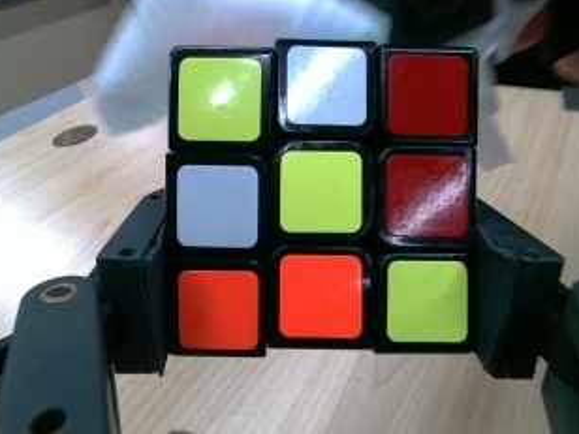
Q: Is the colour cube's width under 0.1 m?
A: yes
